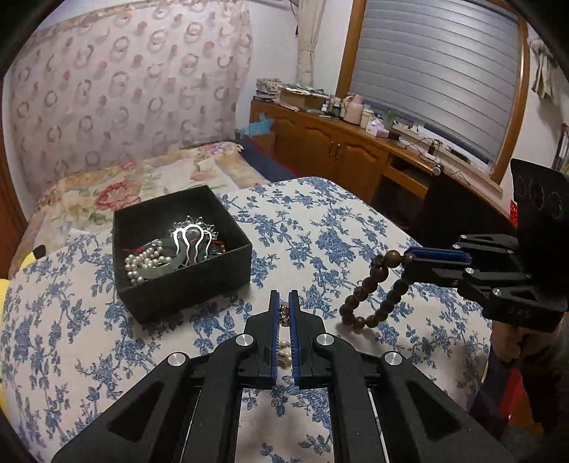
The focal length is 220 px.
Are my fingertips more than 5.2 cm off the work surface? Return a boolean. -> true
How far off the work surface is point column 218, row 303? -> ~0.0 cm
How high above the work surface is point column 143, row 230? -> ~2.3 cm
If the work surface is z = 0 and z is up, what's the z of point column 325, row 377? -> ~11.6 cm
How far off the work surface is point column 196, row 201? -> ~4.1 cm
